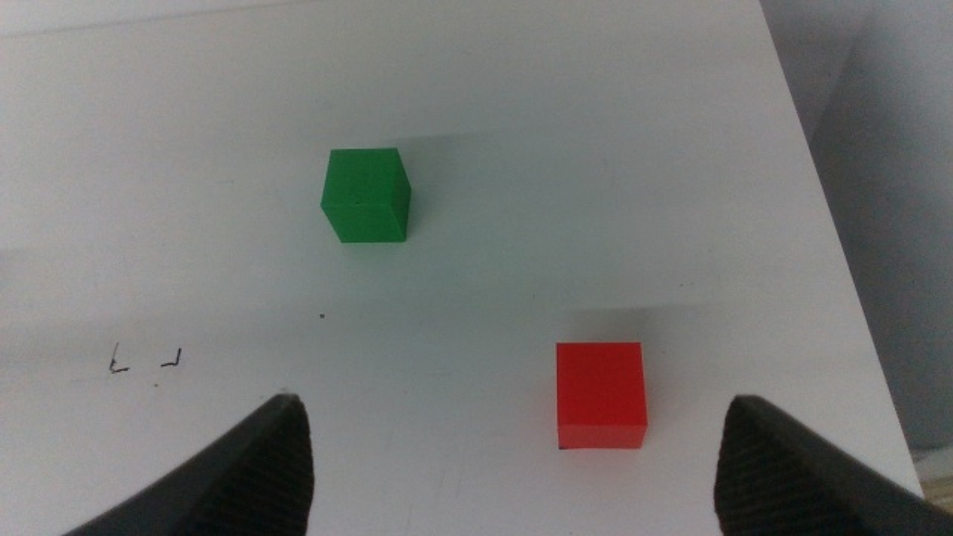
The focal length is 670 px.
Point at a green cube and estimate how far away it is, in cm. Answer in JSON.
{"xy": [365, 195], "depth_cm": 45.8}
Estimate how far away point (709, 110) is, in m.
0.527
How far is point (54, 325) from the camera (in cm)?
48.9
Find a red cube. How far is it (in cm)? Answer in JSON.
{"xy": [602, 393], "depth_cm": 37.3}
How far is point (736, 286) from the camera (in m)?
0.450
